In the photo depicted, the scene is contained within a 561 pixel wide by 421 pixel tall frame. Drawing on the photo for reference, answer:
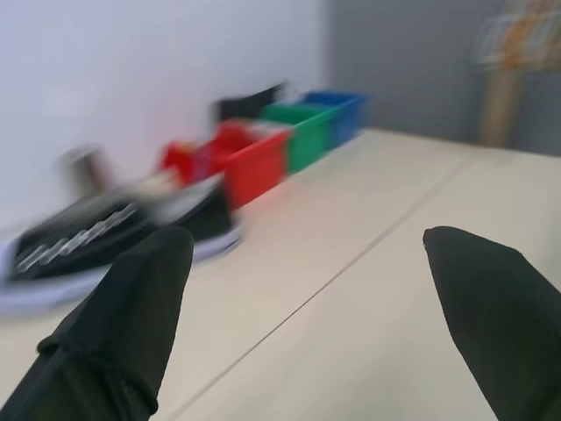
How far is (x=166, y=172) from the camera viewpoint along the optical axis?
54.5 cm

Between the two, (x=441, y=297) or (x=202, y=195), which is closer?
(x=441, y=297)

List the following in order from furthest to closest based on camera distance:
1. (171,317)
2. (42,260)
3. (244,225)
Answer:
(244,225) → (42,260) → (171,317)

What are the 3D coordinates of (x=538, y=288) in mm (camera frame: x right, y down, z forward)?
(49, 15, 64)

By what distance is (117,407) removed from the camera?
0.06m

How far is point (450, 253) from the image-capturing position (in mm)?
84

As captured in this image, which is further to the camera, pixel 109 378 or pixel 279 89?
pixel 279 89

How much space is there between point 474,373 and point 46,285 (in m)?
0.33

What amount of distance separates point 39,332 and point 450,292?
315mm

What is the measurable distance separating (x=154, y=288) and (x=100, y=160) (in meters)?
0.49

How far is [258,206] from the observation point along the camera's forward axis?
46.3 centimetres

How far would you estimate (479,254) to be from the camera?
7.6 centimetres

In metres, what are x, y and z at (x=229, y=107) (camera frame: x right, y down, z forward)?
(-0.095, -0.196, 0.654)

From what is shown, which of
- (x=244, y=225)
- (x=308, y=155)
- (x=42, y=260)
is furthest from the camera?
(x=308, y=155)

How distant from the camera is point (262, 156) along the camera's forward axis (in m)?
0.48

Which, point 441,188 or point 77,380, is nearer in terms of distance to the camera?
point 77,380

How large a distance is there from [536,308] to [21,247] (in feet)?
1.25

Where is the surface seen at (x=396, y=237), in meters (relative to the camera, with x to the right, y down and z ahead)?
(0.124, 0.028, 0.367)

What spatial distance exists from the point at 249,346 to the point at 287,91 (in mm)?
627

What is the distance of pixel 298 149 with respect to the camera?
1.785ft

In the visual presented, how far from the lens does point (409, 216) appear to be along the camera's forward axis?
403mm

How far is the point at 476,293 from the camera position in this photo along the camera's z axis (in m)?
0.08
